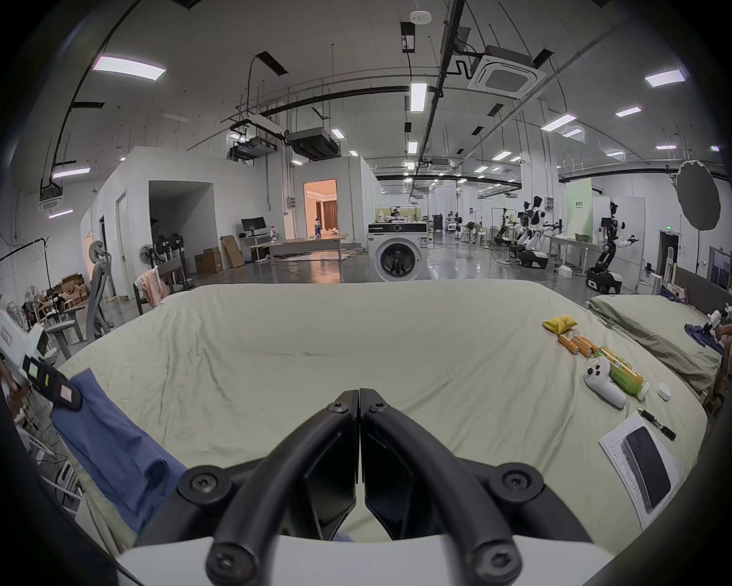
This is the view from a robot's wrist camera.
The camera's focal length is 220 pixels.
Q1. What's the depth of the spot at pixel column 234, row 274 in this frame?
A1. About 4522mm.

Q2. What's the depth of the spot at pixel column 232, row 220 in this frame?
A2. About 5224mm.

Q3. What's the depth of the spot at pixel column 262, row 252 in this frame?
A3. About 5942mm.

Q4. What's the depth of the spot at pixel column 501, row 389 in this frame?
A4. About 341mm.

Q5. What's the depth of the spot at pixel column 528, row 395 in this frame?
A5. About 309mm.

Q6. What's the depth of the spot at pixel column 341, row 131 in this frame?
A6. About 7229mm.

